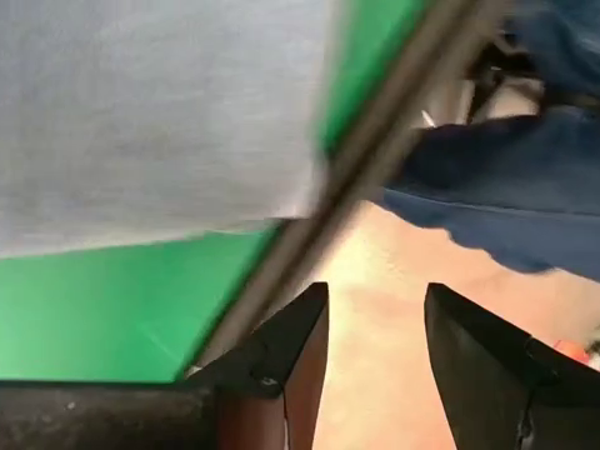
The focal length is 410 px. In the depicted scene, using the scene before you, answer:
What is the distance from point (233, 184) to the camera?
0.125 metres

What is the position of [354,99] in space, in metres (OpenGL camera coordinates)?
(0.017, 0.039, -0.124)

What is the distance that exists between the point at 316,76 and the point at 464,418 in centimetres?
9.4

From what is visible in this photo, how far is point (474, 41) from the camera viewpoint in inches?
4.74

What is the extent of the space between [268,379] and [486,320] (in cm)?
4.4

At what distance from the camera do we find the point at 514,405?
5.6 centimetres

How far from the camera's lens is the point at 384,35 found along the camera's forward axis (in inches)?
4.54

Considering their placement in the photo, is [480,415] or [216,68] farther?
[216,68]

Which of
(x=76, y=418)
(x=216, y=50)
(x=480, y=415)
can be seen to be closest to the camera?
(x=76, y=418)

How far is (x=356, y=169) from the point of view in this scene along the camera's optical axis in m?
0.133

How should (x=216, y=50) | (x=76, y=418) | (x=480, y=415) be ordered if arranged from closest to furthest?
(x=76, y=418), (x=480, y=415), (x=216, y=50)

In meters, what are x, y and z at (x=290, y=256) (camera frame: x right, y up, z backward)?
(-0.003, -0.011, -0.143)

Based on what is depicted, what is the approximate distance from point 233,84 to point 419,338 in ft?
3.715

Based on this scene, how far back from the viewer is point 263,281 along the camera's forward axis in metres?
0.145

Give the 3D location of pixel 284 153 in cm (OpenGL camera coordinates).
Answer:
(-0.5, 2.2, -12.6)

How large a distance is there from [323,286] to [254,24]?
0.232 feet

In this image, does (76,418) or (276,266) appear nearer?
(76,418)

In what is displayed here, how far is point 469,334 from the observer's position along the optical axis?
0.230 ft

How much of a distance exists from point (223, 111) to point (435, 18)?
2.65 inches

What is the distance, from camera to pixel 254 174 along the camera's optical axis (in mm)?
126

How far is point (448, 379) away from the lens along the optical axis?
8.0 centimetres

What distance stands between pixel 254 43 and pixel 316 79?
0.020m

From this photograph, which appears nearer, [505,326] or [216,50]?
[505,326]
